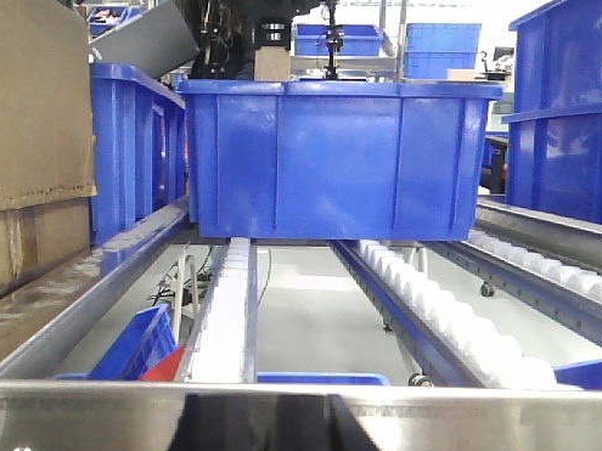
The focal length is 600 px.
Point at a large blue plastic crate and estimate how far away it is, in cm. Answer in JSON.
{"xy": [337, 151], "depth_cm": 66.9}
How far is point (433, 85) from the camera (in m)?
0.644
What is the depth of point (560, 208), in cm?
88.0
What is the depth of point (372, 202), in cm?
69.1
